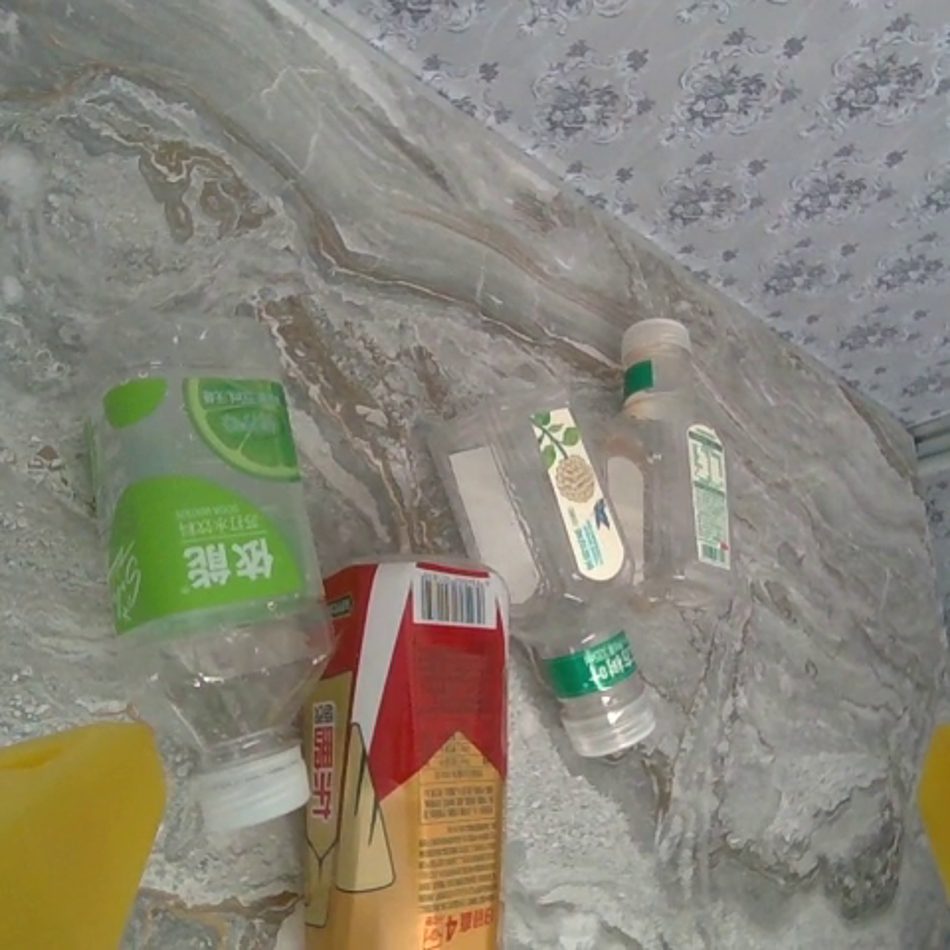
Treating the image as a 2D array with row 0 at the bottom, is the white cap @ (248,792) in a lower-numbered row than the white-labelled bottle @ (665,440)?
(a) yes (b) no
a
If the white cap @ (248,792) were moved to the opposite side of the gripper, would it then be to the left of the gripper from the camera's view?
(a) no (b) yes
a
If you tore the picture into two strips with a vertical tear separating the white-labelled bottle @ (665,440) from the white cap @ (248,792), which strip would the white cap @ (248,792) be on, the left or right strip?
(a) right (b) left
b
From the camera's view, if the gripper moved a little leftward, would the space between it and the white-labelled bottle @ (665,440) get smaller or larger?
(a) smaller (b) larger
b
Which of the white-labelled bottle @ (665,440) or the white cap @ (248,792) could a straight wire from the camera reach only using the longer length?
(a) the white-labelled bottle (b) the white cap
a
